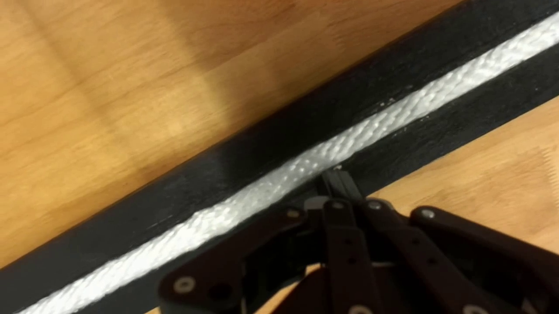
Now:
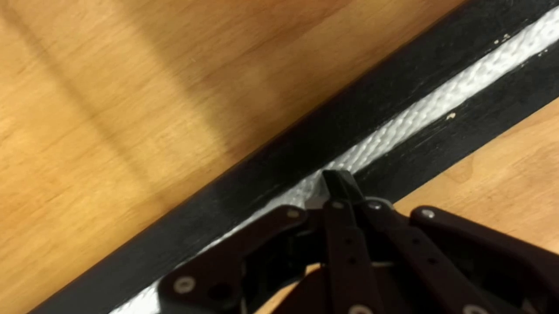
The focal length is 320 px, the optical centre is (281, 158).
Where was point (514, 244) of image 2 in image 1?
on the gripper
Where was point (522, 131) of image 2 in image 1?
[425, 173]
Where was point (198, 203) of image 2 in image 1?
[94, 226]
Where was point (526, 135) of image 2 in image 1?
[429, 177]
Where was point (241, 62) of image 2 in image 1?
[160, 84]
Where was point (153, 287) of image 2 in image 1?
[50, 298]
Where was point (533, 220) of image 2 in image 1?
hidden
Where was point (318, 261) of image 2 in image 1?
on the gripper
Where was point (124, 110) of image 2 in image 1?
[40, 119]
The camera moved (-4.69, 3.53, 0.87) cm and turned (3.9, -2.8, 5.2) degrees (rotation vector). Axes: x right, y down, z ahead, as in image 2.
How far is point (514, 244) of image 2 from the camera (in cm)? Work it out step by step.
In image 1: it moves with the camera, so can't triangulate
Depth ≈ 10.3 cm
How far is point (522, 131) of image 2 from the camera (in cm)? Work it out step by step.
In image 1: (425, 173)
Lens distortion: small
With the camera's turn undone = (425, 173) rotated by (-3.9, 2.8, -5.2) degrees = (447, 181)
Disparity in x = 447 − 522 = -75 px
Pixels from centre = 447 − 281 = 166 px
Depth = (focal length × move right − pixels from centre × move ahead) ÷ disparity = (320 × (-4.69) − 166 × 0.87) ÷ (-75) = (-1500.8 − 144.42) ÷ (-75) = -1645.22 ÷ (-75) = 21.9 cm
